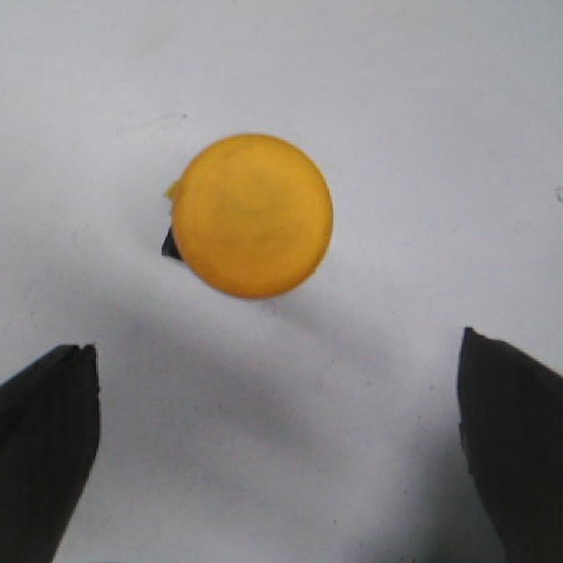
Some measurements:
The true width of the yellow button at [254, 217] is four centimetres.
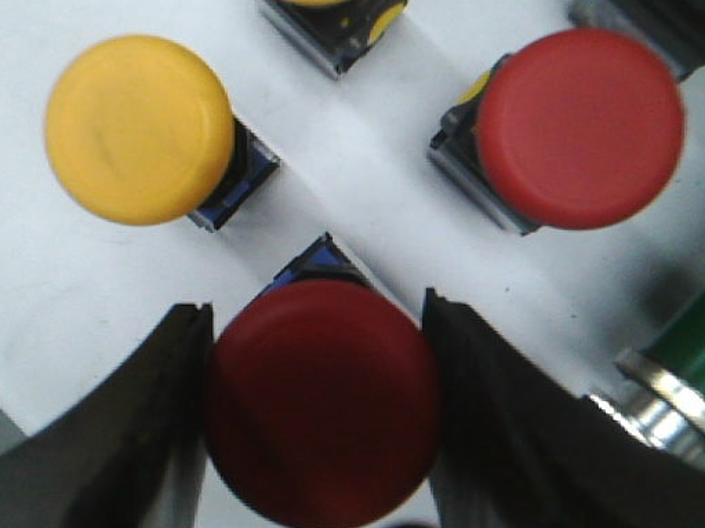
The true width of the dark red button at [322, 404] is four centimetres.
